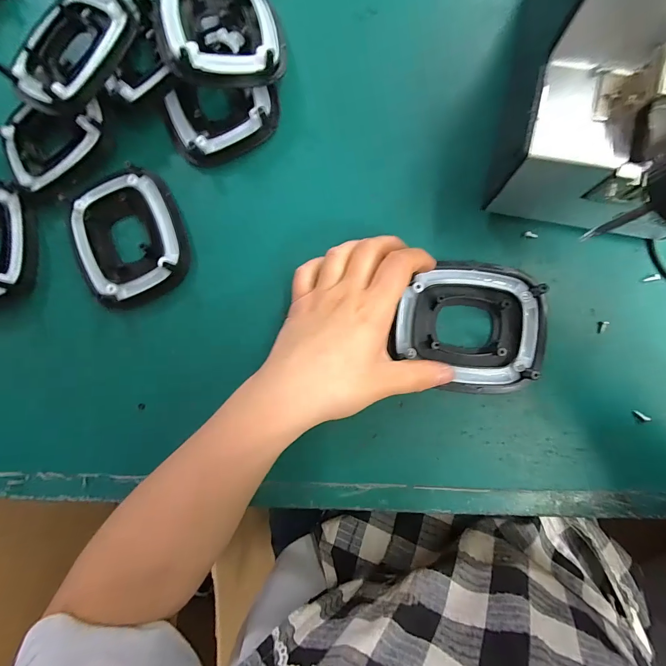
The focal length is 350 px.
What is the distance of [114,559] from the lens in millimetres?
212

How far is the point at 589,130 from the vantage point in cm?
18.5

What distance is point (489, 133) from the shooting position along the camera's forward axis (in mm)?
257

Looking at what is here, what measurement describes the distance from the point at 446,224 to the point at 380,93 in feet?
0.401

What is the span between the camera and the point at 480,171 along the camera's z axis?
0.852 ft

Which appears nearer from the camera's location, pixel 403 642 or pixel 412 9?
pixel 403 642

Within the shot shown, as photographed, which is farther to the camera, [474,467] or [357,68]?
[357,68]

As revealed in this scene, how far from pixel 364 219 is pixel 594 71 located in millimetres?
155

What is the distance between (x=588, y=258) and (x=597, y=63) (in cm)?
12.5

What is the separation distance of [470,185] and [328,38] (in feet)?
0.571

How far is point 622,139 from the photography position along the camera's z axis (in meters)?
0.181

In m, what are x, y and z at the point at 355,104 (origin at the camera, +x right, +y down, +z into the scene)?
(0.018, -0.187, 0.283)

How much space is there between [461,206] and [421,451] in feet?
0.619

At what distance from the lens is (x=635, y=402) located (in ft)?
0.814

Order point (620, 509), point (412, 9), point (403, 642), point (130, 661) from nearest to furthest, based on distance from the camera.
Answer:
point (130, 661), point (403, 642), point (620, 509), point (412, 9)

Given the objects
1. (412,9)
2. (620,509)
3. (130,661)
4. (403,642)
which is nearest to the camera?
(130,661)

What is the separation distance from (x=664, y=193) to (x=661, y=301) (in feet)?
0.502

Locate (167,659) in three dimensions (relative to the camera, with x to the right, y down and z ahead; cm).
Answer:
(-10.1, 20.0, 21.2)

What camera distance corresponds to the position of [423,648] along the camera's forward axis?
0.218 meters

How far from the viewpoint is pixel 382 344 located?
8.76 inches

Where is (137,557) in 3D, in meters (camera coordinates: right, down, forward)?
(-0.116, 0.133, 0.205)

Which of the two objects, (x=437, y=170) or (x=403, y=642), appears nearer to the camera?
(x=403, y=642)

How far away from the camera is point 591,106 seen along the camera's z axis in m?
0.183
